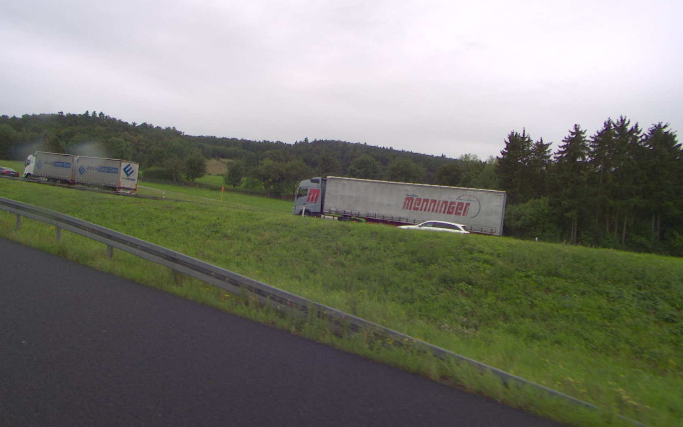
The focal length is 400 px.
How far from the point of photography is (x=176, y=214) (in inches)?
577

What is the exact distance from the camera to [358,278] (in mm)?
8802

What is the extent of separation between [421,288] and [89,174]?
51.4m

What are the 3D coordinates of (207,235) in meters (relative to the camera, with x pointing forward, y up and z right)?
(11.79, -0.62, -4.03)

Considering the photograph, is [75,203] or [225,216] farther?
[75,203]

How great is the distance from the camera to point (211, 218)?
542 inches

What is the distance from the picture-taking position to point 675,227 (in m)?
54.0

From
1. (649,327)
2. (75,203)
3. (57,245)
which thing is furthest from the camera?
(75,203)

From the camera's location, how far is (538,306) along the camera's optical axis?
773 centimetres

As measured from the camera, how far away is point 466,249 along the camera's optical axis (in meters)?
10.5

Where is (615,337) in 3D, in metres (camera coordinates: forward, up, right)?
(6.67, -1.94, 4.48)

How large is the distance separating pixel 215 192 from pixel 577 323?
72.3m

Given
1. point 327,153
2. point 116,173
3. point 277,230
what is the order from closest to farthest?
1. point 277,230
2. point 116,173
3. point 327,153

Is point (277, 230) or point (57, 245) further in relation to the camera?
point (277, 230)

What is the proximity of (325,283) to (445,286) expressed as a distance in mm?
2548

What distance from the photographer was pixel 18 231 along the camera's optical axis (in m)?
9.49

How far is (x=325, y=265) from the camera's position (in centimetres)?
961

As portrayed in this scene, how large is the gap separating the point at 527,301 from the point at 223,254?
7.22m

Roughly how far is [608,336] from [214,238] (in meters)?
9.64

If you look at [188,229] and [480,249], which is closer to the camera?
[480,249]

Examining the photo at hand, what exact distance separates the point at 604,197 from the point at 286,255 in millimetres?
50665

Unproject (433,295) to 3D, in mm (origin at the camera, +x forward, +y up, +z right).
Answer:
(8172, -1603, 1861)

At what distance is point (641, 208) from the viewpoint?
2168 inches
